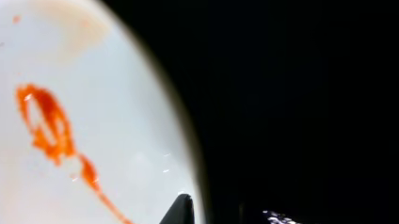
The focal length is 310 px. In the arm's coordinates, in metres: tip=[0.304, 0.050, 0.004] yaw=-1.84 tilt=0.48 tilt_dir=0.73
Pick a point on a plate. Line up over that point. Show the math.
Plate: pixel (28, 125)
Where the gripper would land: (218, 200)
Offset right in the image ≈ -0.092 m
Offset up in the image ≈ 0.017 m
Image right, in the arm's axes = (cos(yaw), sin(yaw)) = (cos(-1.84), sin(-1.84)) = (-0.266, -0.964)
Image up, in the arm's axes = (-sin(yaw), cos(yaw)) = (0.964, -0.266)
Move = offset right × image right + offset up × image up = -0.092 × (-0.266, -0.964) + 0.017 × (0.964, -0.266) = (0.041, 0.084) m
New position = tip + move = (0.304, 0.050) + (0.041, 0.084) = (0.345, 0.134) m
Distance to move = √(0.041² + 0.084²) = 0.093 m
Lined up before moving (within 0.02 m)? 0.093 ≥ 0.02, so no
